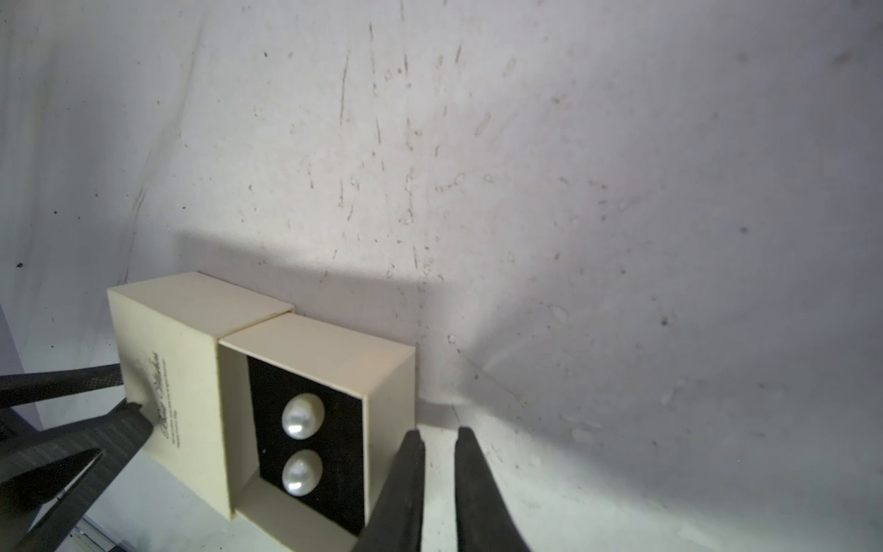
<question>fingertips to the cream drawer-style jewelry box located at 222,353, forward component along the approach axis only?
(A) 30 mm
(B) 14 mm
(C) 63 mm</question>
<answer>A</answer>
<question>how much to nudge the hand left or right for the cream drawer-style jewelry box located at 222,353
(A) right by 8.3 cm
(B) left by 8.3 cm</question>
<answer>B</answer>
